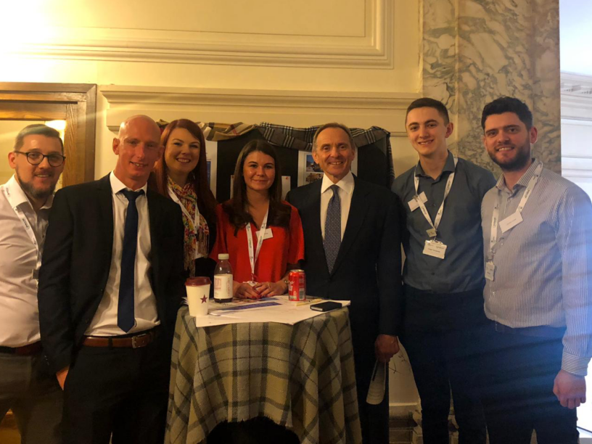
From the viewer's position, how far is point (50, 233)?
1.62m

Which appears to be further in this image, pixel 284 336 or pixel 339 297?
pixel 339 297

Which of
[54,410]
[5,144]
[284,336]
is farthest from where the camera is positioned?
[5,144]

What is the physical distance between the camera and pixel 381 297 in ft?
6.93

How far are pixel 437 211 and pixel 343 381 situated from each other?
102 centimetres

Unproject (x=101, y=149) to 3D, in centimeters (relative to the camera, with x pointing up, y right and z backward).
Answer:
(53, -143, -294)

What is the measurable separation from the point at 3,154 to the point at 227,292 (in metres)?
2.33

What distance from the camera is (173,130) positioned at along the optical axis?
2177mm

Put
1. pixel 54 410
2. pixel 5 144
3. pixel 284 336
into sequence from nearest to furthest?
pixel 284 336, pixel 54 410, pixel 5 144

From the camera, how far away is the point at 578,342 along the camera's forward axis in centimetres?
173

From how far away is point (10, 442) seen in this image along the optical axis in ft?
9.47

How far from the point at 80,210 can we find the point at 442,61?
273cm

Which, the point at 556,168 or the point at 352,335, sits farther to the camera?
the point at 556,168

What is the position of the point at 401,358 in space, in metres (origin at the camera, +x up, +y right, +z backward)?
(-1.01, 0.78, -3.01)

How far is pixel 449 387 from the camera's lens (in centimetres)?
218

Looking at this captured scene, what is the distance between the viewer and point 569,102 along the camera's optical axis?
23.3 feet

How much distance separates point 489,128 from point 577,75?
6580 millimetres

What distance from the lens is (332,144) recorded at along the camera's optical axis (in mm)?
2140

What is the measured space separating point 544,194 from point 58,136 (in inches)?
89.8

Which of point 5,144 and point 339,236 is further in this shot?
point 5,144

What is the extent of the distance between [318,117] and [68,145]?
1.86 meters

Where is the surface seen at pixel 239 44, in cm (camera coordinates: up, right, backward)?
(135, -43, -306)

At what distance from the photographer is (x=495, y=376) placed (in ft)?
6.45
